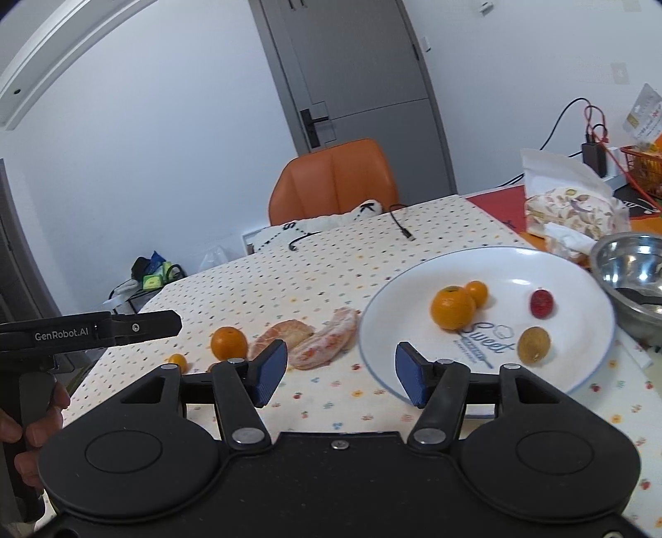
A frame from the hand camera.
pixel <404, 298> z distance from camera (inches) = 11
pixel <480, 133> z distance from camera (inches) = 49
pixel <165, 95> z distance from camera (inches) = 58
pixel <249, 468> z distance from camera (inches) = 2
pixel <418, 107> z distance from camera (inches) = 63
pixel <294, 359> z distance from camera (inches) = 11
